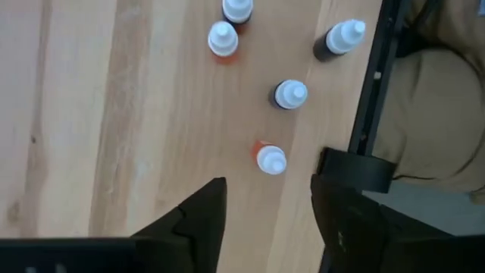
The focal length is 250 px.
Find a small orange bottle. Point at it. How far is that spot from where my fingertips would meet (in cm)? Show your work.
Where the fingertips would meet: pixel (267, 182), depth ≈ 11.0 cm
Small orange bottle: pixel (268, 155), depth ≈ 14.6 cm
Ahead = object depth - fingertip depth = 14.6 - 11.0 = 3.6 cm
Right of the fingertips ≈ 0.4 cm
Down from the fingertips ≈ -0.9 cm
Straight-line distance = √(ahead² + right² + down²) = √(3.6² + 0.4² + (-0.9)²) = 3.7 cm
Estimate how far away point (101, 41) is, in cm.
16.7
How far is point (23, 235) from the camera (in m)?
0.180
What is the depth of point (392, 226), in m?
0.062
